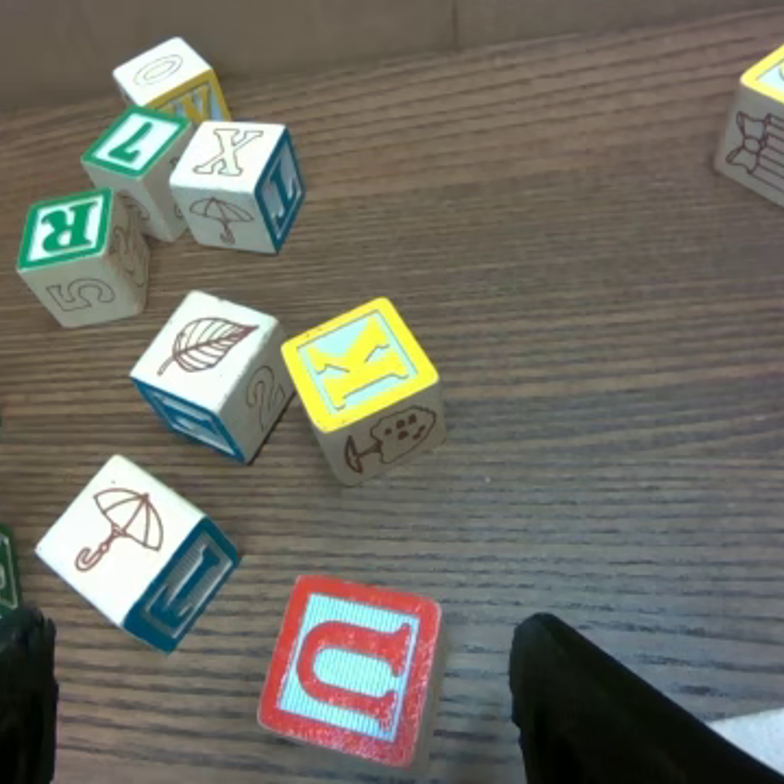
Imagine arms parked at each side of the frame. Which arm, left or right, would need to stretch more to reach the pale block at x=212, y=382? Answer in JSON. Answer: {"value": "right"}
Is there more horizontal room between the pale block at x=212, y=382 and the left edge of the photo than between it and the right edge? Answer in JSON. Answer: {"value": "no"}
